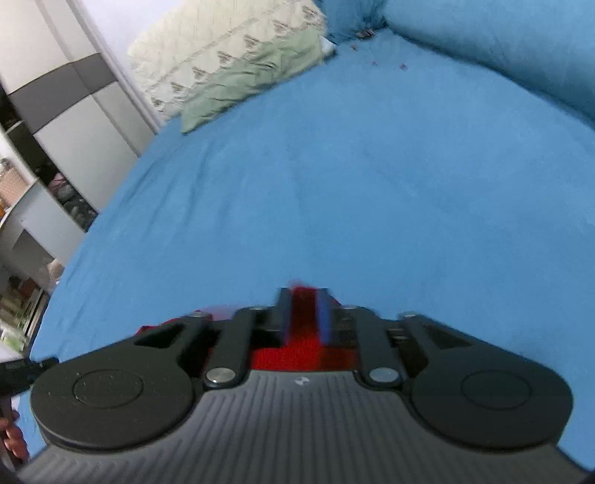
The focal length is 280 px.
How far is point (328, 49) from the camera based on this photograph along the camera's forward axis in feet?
2.492

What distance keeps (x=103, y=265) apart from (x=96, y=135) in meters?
0.982

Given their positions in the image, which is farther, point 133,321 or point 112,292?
point 112,292

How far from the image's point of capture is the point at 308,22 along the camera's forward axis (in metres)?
0.969

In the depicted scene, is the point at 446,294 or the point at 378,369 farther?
the point at 446,294

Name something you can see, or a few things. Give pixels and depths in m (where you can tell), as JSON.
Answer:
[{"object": "red garment", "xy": [303, 350]}, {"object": "pale green cloth", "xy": [253, 82], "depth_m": 0.847}]

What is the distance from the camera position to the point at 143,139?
137.5 centimetres

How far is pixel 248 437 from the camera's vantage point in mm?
41

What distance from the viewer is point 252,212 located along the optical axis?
35.8cm

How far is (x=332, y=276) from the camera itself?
0.235 m

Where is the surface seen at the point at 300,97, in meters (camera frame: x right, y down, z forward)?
(-0.006, -0.333, 0.618)

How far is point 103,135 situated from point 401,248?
4.915ft

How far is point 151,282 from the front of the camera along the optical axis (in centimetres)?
35.9

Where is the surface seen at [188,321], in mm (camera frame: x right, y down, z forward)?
(-38, 29, 83)

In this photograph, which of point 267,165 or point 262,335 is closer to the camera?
point 262,335

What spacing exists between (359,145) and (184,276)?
0.289 metres

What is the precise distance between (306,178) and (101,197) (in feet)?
3.779

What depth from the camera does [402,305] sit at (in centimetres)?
18.7
